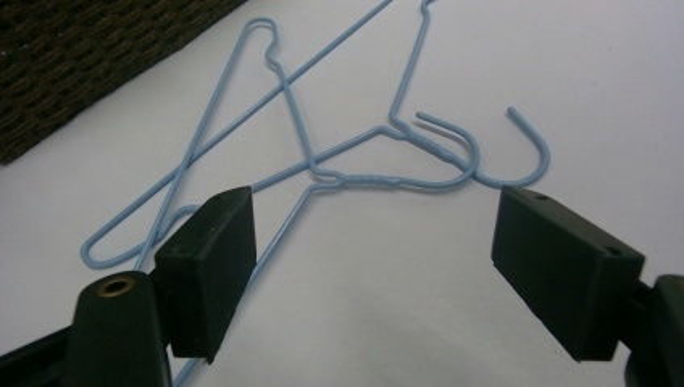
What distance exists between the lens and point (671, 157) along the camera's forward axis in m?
0.19

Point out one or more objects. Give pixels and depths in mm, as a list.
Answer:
- twisted necks (363, 176): 218 mm

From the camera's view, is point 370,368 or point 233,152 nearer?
point 370,368

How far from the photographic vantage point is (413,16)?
30.7 cm

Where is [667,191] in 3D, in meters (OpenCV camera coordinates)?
(0.168, -0.001, 0.180)

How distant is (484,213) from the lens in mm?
192

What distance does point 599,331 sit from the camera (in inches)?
2.73

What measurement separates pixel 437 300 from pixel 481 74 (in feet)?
0.55

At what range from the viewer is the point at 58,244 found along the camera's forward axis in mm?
240

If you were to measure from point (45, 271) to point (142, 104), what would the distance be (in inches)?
6.20

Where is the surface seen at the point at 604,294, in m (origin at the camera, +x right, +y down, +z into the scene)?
(0.051, 0.020, 0.067)

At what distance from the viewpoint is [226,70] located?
12.22 inches

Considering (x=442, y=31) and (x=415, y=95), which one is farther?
(x=442, y=31)

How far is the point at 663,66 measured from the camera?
225 mm

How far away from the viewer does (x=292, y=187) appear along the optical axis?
0.748ft

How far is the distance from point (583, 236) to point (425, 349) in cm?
11.0

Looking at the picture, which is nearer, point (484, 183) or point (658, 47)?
point (484, 183)

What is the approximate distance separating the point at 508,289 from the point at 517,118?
4.43 inches
